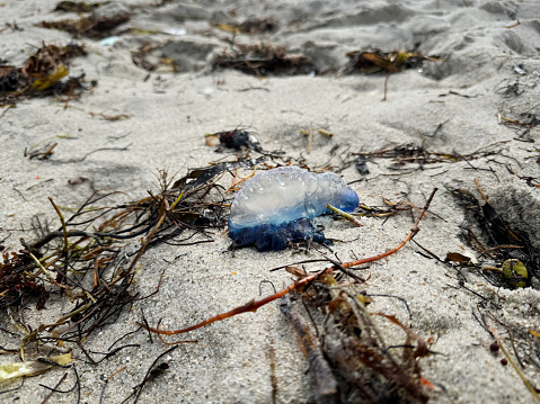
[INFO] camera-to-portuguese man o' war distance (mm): 353
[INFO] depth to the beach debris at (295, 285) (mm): 285
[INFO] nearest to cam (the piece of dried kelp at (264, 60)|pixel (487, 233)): pixel (487, 233)
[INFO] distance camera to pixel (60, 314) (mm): 335
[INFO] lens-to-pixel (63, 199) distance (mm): 439
